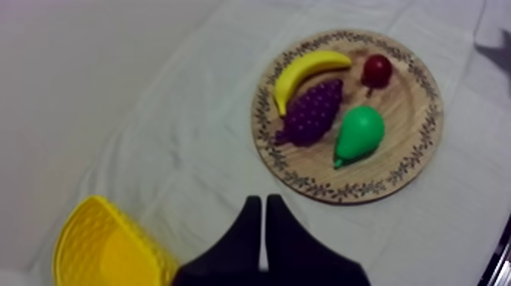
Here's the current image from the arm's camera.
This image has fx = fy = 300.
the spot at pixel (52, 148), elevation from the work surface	115 millimeters
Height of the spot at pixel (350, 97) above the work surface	0 millimeters
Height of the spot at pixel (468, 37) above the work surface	0 millimeters
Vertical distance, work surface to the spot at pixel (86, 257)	44 millimeters
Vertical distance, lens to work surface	440 millimeters
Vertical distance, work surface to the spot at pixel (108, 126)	25 millimeters
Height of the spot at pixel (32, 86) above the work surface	231 millimeters
